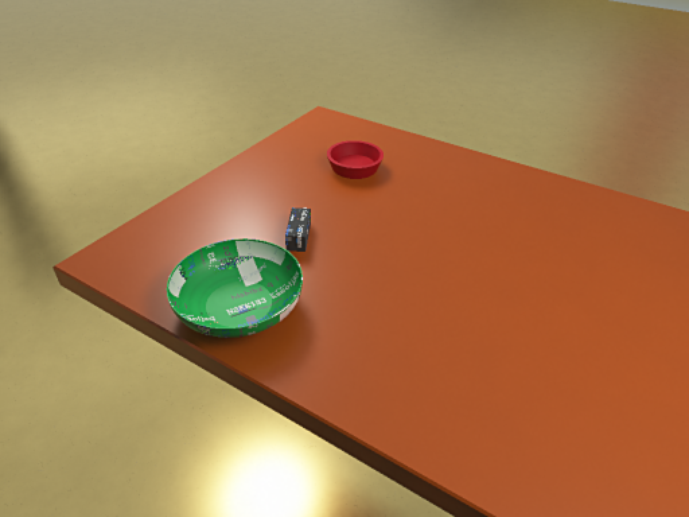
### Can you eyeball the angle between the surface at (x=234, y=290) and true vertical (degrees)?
90

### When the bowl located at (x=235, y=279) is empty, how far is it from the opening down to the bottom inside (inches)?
1.3

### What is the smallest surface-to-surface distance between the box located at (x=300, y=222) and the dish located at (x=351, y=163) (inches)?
4.3

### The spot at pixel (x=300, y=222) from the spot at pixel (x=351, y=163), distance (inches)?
7.1

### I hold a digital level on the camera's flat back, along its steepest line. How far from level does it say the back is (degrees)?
50

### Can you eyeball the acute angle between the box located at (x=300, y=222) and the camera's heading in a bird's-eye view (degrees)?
2

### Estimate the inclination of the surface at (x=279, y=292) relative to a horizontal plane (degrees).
24

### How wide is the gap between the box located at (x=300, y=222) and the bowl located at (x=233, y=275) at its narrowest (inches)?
1.3

